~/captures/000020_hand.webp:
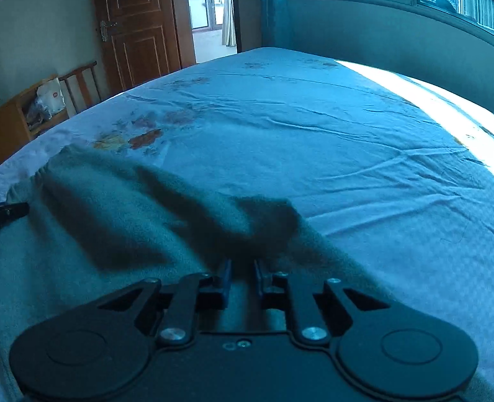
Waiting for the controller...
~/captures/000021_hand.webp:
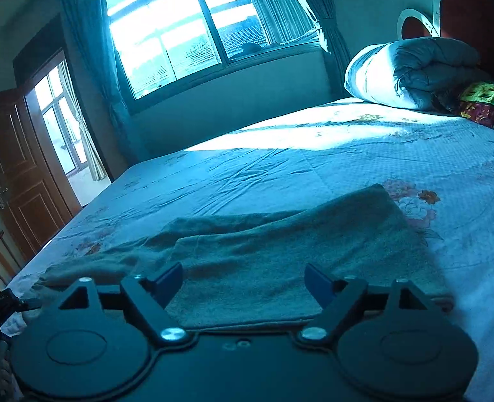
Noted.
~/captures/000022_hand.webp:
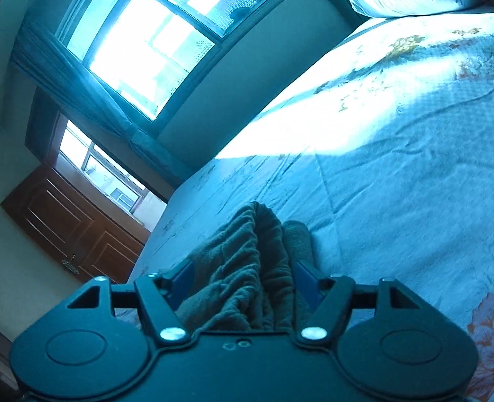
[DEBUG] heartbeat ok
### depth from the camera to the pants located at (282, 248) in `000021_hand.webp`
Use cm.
About 25.2 cm

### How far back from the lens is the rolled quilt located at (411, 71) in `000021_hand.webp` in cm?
About 56.1 cm

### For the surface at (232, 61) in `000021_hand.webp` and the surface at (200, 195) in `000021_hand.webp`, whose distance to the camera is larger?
The surface at (232, 61) in `000021_hand.webp`

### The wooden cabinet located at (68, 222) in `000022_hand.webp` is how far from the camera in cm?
About 187.5 cm

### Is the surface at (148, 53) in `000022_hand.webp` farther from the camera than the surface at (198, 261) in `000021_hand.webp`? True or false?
True

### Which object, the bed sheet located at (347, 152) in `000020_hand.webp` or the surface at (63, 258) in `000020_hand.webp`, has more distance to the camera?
The bed sheet located at (347, 152) in `000020_hand.webp`

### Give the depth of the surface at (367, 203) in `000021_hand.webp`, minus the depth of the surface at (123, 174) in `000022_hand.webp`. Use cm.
-356.0 cm

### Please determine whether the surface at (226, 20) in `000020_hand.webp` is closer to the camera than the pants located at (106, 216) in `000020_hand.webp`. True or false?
False

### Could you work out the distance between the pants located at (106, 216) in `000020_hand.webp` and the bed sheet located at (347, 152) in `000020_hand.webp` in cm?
About 25.8 cm

